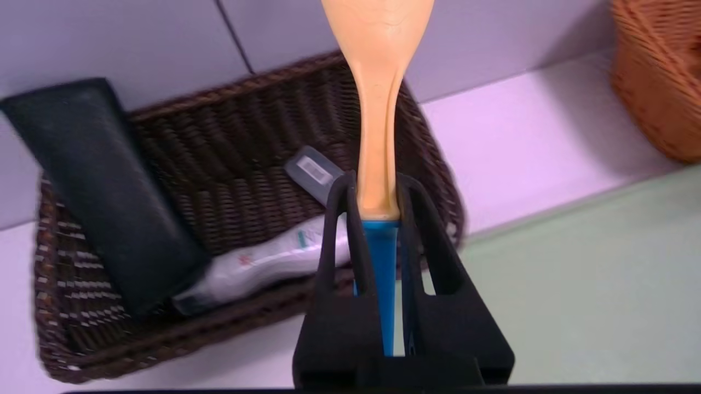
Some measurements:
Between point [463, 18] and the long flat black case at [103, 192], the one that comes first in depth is the long flat black case at [103, 192].
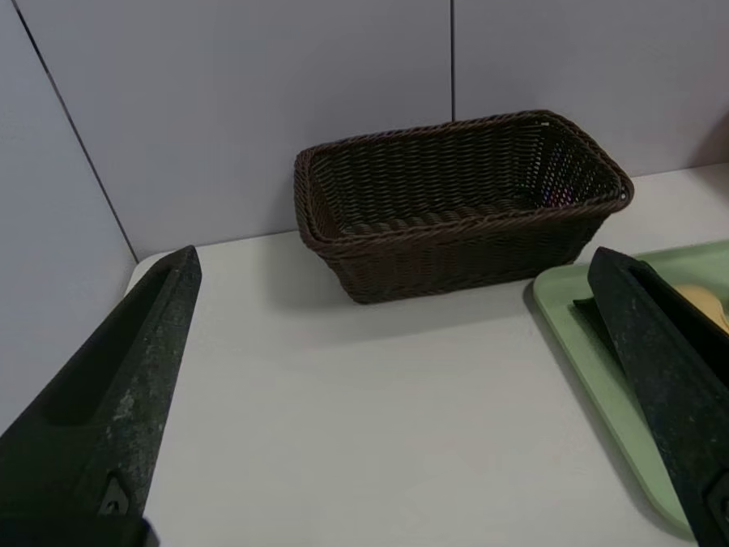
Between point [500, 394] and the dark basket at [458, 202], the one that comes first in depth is point [500, 394].
